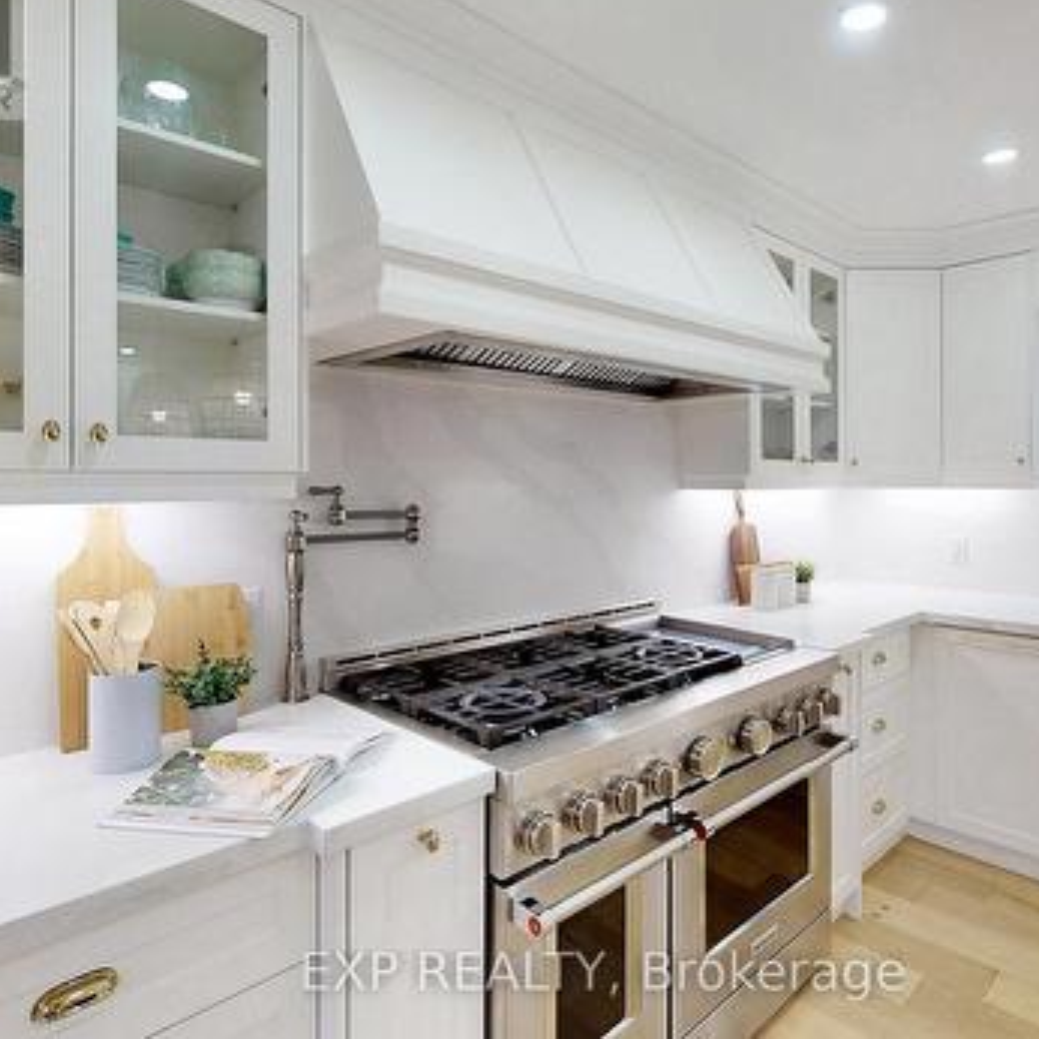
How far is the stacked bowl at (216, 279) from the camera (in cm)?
138.6
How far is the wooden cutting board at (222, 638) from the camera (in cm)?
153.8
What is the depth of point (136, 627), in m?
1.345
